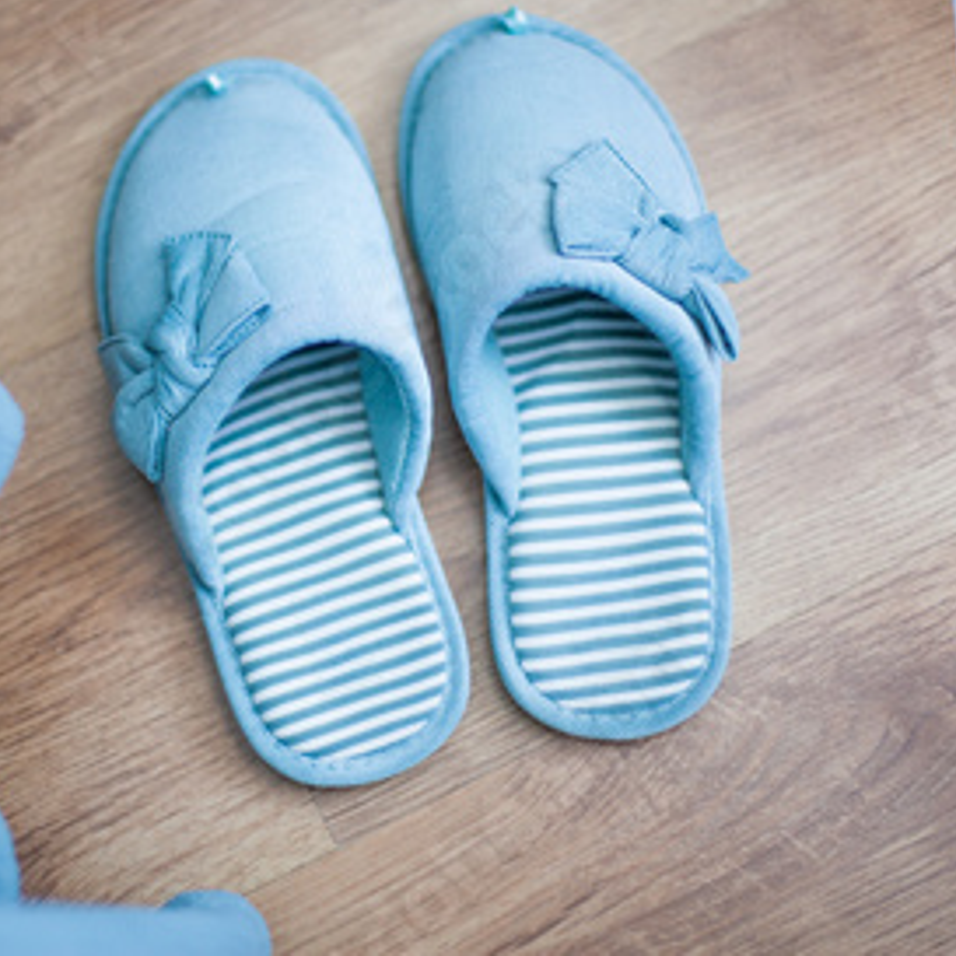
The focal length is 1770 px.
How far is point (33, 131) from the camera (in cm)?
65.5
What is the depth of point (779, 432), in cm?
64.3
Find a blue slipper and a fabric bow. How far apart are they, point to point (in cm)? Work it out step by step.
Blue slipper: pixel (583, 362), depth ≈ 62.9 cm
Fabric bow: pixel (180, 341), depth ≈ 59.0 cm
Gap across the image ≈ 13.8 cm
Depth gap = 62.9 - 59.0 = 3.9 cm
Distance = √(gap across the image² + depth gap²) = √(13.8² + 3.9²) = 14.3 cm
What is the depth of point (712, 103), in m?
0.656
